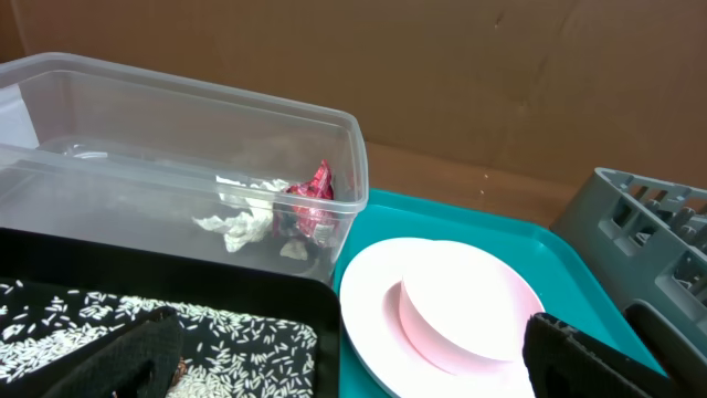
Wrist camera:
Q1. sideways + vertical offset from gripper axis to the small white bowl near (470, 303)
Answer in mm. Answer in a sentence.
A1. Move the gripper 93 mm right and 129 mm down.

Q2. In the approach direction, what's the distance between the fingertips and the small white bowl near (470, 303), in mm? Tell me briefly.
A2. Looks like 151 mm.

